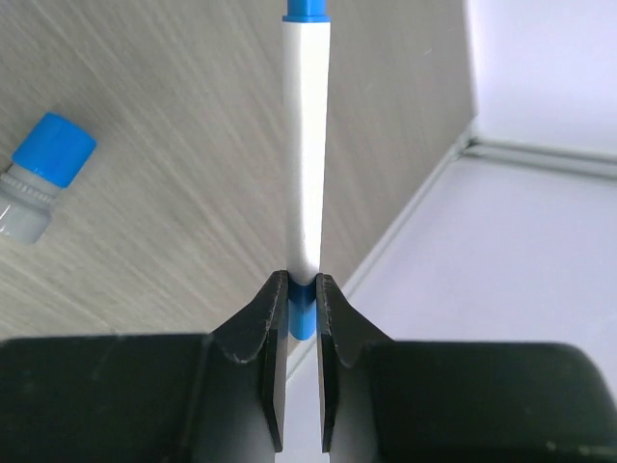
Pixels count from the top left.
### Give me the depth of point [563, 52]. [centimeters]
45.0

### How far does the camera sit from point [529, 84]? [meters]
0.504

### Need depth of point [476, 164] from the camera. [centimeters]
61.5

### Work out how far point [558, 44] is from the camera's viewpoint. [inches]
17.6

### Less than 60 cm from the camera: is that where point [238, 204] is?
Yes.

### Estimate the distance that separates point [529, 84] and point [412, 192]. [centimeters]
21.6

